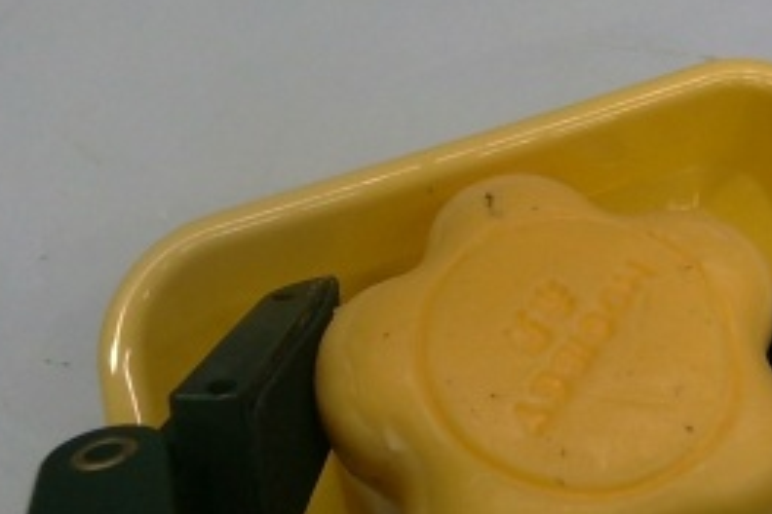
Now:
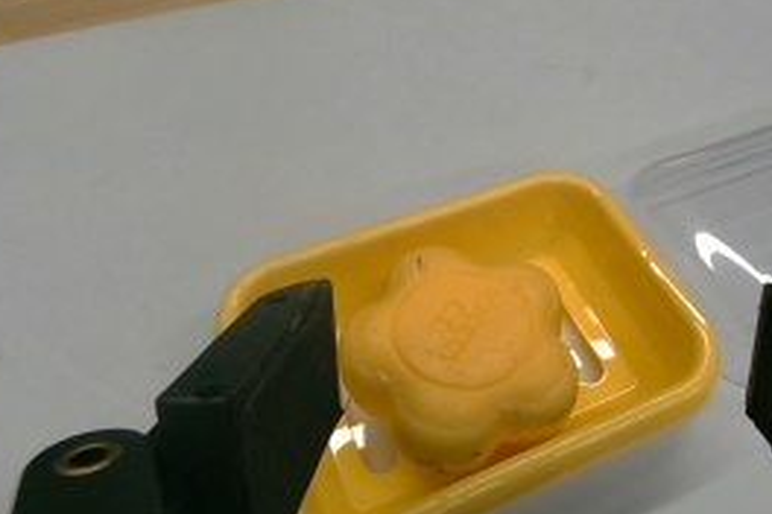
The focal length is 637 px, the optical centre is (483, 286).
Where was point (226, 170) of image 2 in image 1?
[183, 20]
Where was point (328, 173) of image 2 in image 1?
[345, 30]
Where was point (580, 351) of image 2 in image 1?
hidden
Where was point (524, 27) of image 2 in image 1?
out of view
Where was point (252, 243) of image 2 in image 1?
[217, 151]
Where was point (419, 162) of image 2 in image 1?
[494, 14]
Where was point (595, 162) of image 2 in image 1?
out of view
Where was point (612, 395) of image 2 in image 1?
out of view
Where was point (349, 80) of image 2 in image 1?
out of view
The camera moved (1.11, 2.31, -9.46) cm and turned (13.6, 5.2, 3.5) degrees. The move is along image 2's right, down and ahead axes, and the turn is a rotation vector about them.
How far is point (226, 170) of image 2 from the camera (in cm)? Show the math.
Match in image 1: (183, 20)
Lens distortion: small
Without the rotation = (183, 20) rotated by (-13.6, -5.2, -3.5) degrees = (120, 196)
Shift in x = 120 - 226 = -106 px
Pixels from centre = 120 - 483 = -363 px
Depth = (focal length * move right - pixels from centre * move ahead) / shift = (637 * 1.11 - (-363) * (-9.46)) / (-106) = (707.07 - 3433.98) / (-106) = -2726.91 / (-106) = 25.7 cm
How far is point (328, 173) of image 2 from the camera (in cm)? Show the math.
Match in image 1: (345, 30)
Lens distortion: small
Without the rotation = (345, 30) rotated by (-13.6, -5.2, -3.5) degrees = (283, 199)
Shift in x = 283 - 328 = -45 px
Pixels from centre = 283 - 483 = -200 px
Depth = (focal length * move right - pixels from centre * move ahead) / shift = (637 * 1.11 - (-200) * (-9.46)) / (-45) = (707.07 - 1892) / (-45) = -1184.93 / (-45) = 26.3 cm
